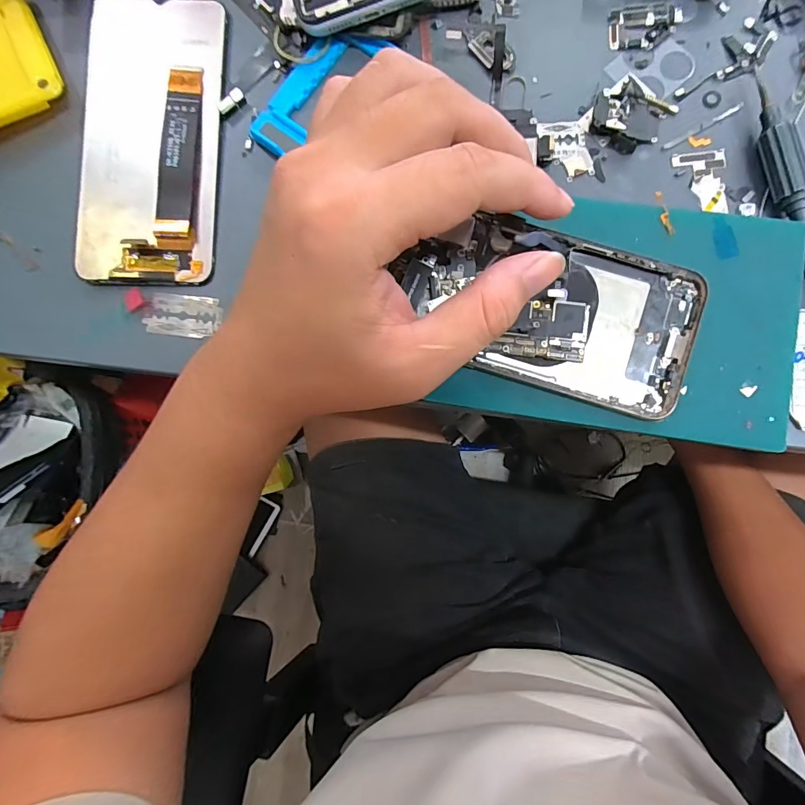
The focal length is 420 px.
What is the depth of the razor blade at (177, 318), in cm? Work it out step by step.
Opposite edges: (142, 311), (222, 321)
True size: about 4.3 cm
Size in pixels = sqrt((222 - 142)^2 + (321 - 311)^2) = 81 px
Depth = focal length * true size / size in pixels = 420 * 4.3 / 81 = 22.3 cm
